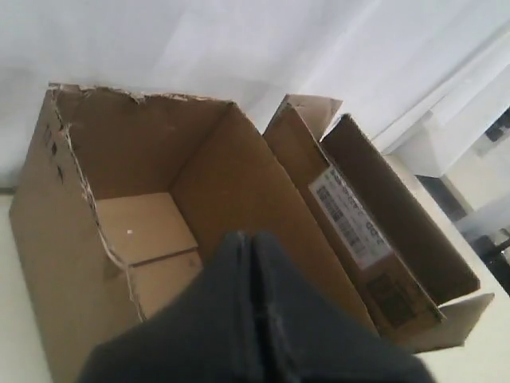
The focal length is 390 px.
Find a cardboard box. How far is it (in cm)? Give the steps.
Location: (406, 270)
Endpoints: (276, 113), (460, 344)
Span in the image = √((460 - 276)² + (344 - 113)²) = 295 px
Actual span ≈ 26.9 cm
Depth = focal length × actual span / span in the image = 390 × 26.9 / 295 = 35.6 cm
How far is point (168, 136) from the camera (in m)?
0.455
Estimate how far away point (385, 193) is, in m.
0.481
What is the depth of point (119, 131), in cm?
40.4
